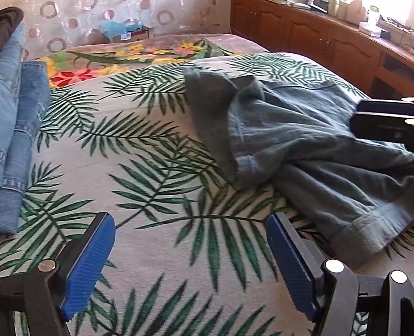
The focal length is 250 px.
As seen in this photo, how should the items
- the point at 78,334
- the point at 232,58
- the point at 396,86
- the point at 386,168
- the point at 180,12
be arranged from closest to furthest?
the point at 78,334, the point at 386,168, the point at 232,58, the point at 396,86, the point at 180,12

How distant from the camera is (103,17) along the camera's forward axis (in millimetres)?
1473

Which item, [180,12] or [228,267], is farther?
[180,12]

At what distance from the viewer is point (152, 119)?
25.2 centimetres

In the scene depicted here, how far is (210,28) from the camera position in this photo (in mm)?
1855

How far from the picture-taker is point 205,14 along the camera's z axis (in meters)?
1.743

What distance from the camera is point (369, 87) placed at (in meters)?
1.061

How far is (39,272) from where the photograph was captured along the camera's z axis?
6.2 cm

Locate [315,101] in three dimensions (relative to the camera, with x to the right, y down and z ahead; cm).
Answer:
(14.5, -8.6, 29.6)

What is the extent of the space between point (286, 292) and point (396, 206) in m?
0.124

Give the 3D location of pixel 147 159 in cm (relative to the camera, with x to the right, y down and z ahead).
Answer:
(-5.2, -0.7, 21.1)

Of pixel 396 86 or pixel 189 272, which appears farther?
pixel 396 86

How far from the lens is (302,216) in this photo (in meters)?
0.175

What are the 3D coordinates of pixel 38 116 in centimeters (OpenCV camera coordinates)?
(-18.1, -5.3, 21.7)

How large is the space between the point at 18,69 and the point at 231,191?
24.1 cm

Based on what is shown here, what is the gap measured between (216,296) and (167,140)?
149 millimetres

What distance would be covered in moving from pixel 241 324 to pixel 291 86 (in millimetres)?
293

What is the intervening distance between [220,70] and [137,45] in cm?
99.4

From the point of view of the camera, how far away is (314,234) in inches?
6.46

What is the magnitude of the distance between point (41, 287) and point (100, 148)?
6.99 inches

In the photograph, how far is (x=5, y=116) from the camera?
15.3 centimetres

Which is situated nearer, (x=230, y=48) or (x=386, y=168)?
(x=386, y=168)

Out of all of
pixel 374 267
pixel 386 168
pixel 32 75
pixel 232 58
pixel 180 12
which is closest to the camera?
pixel 374 267
